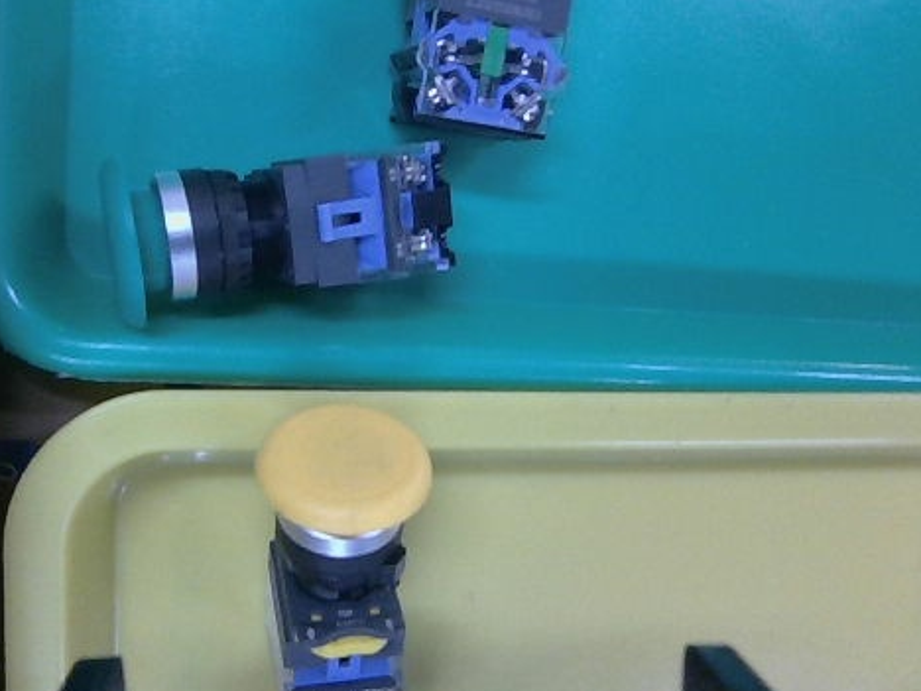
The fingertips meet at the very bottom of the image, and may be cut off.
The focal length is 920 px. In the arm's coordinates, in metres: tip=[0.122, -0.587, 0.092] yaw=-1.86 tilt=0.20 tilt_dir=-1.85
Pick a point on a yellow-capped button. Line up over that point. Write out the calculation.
Yellow-capped button: at (337, 581)
Where the gripper would land: (346, 584)
Error right in the picture ~ -0.001 m
Error up in the picture ~ 0.000 m
Picture right, in the arm's axes = (cos(yaw), sin(yaw)) = (cos(-1.86), sin(-1.86)) = (-0.285, -0.958)
Picture up, in the arm's axes = (-sin(yaw), cos(yaw)) = (0.958, -0.285)
Move = error right * picture right + error up * picture up = -0.001 * (-0.285, -0.958) + 0.000 * (0.958, -0.285) = (0.000, 0.001) m
Goal = tip + move = (0.122, -0.587) + (0.000, 0.001) = (0.122, -0.586) m
Distance to move = sqrt(0.000**2 + 0.001**2) = 0.001 m
Lined up already (within 0.02 m)? 0.001 < 0.02, so yes
